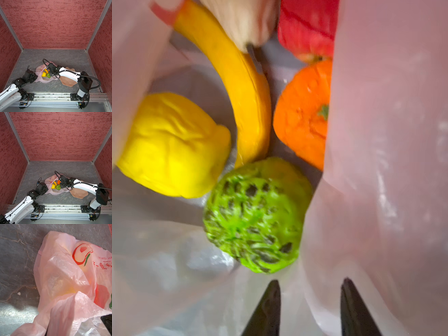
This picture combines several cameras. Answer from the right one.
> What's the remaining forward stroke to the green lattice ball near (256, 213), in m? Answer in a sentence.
Measured along the approach axis, the fingertips are short of the green lattice ball near (256, 213) by 0.038 m.
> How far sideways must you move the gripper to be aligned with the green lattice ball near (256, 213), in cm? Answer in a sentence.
Lining my fingers up with the green lattice ball near (256, 213) takes a sideways move of 2.5 cm left.
